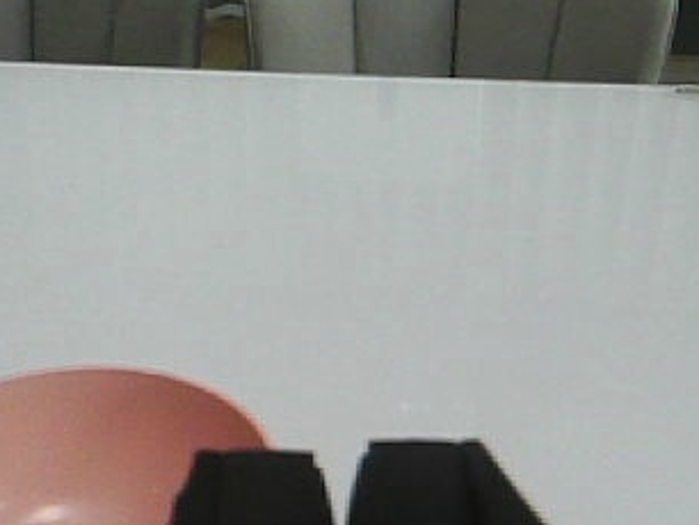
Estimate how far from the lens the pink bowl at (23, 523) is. 38.7 cm.
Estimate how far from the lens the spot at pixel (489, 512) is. 10.1 cm.
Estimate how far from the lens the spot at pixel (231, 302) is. 56.1 cm.
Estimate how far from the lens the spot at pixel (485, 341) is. 53.2 cm.
